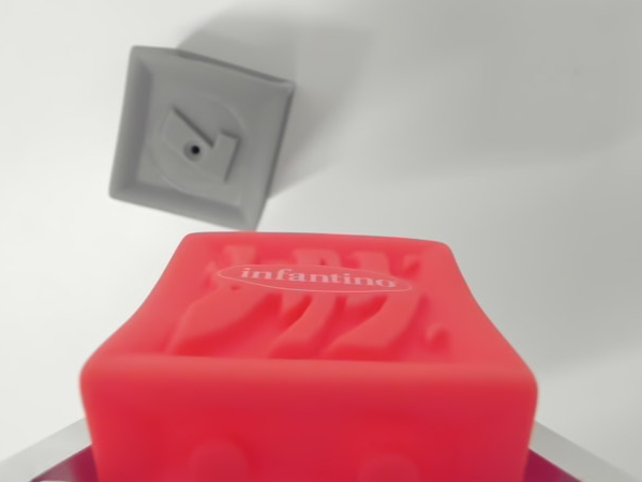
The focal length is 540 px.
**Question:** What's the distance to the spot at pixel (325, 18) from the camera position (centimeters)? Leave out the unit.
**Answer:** 22.7

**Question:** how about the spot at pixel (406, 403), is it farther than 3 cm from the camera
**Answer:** Yes.

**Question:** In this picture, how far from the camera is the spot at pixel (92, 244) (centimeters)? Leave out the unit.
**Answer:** 25.9

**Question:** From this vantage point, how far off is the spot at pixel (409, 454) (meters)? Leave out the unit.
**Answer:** 0.073

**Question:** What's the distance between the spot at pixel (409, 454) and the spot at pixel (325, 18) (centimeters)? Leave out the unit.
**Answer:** 19.7

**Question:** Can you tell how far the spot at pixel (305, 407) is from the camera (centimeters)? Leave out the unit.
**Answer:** 7.0

